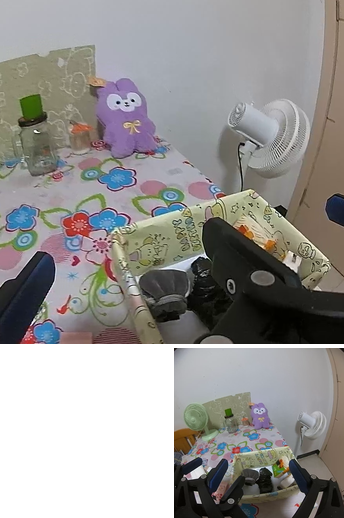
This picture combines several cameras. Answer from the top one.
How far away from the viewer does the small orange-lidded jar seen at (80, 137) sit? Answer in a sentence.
From the viewpoint of this photo, the small orange-lidded jar seen at (80, 137) is 58.9 centimetres away.

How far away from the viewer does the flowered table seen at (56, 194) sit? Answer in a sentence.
From the viewpoint of this photo, the flowered table seen at (56, 194) is 45.8 centimetres away.

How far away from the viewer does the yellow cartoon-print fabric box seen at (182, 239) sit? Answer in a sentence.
From the viewpoint of this photo, the yellow cartoon-print fabric box seen at (182, 239) is 28.8 centimetres away.

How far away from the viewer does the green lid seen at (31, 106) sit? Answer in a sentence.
From the viewpoint of this photo, the green lid seen at (31, 106) is 45.5 centimetres away.

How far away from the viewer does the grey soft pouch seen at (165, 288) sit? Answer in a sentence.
From the viewpoint of this photo, the grey soft pouch seen at (165, 288) is 24.1 centimetres away.

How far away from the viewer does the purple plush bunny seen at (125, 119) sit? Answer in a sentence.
From the viewpoint of this photo, the purple plush bunny seen at (125, 119) is 58.3 centimetres away.

